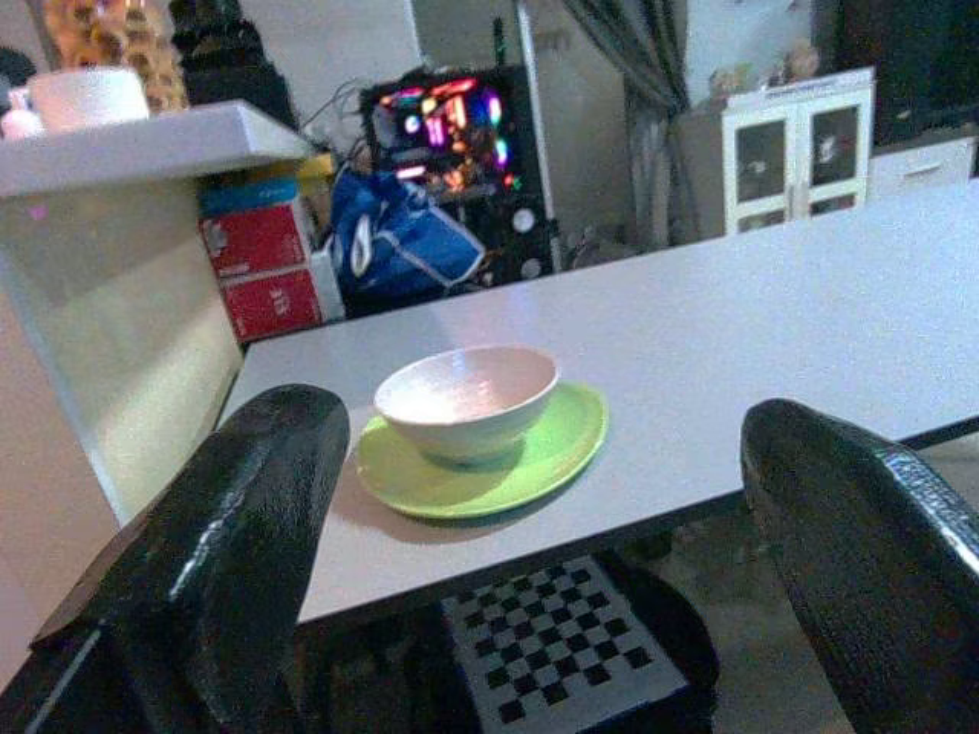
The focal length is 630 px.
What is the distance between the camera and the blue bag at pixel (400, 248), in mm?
1073 mm
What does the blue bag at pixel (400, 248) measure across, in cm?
24.8 cm
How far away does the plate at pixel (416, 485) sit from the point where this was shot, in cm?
47.2 cm
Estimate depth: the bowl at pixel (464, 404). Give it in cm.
54.7 cm
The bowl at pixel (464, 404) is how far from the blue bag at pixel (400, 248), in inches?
23.3 in
